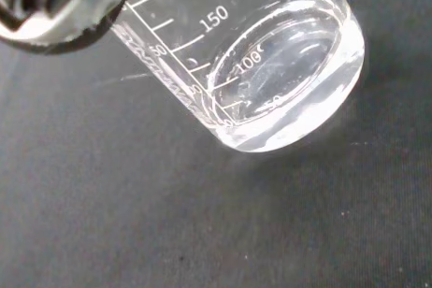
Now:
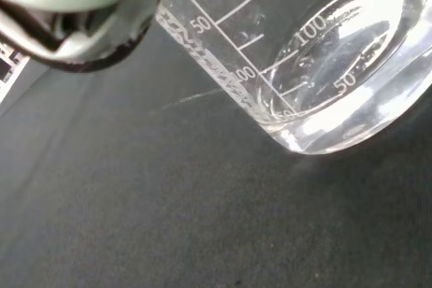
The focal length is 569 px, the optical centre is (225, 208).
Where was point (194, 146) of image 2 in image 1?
[141, 126]
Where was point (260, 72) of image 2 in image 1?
[206, 90]
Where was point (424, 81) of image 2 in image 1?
[337, 100]
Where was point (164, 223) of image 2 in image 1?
[114, 198]
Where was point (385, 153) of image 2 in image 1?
[303, 159]
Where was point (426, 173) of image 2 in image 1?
[333, 180]
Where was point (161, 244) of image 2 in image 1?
[112, 218]
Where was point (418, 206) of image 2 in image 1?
[325, 207]
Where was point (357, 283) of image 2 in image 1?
[276, 266]
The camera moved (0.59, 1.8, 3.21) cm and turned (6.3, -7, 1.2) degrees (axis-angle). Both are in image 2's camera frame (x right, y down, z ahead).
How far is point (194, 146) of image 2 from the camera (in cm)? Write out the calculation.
Match in image 1: (141, 126)
Lens distortion: small
Corrected for the turn = (141, 126) rotated by (-6.3, 7, -1.2) degrees = (211, 191)
Parallax in y = 191 − 146 = 45 px
Pixels from centre = 191 − 208 = -17 px
Depth = (focal length × move down − pixels from centre × move ahead) ÷ parallax = (569 × 1.8 − (-17) × 3.21) ÷ 45 = (1024.2 − (-54.57)) ÷ 45 = 1078.77 ÷ 45 = 24.0 cm
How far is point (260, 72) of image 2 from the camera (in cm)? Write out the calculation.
Match in image 1: (206, 90)
Lens distortion: small
Corrected for the turn = (206, 90) rotated by (-6.3, 7, -1.2) degrees = (274, 154)
Parallax in y = 154 − 72 = 82 px
Pixels from centre = 154 − 208 = -54 px
Depth = (focal length × move down − pixels from centre × move ahead) ÷ parallax = (569 × 1.8 − (-54) × 3.21) ÷ 82 = (1024.2 − (-173.34)) ÷ 82 = 1197.54 ÷ 82 = 14.6 cm
